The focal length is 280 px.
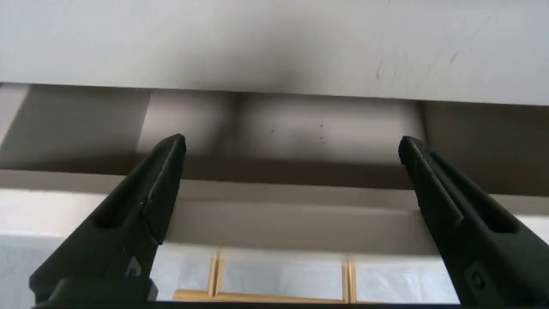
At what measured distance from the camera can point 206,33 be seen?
0.353 ft

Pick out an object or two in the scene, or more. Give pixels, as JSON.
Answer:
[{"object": "gold handle", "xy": [279, 298]}]
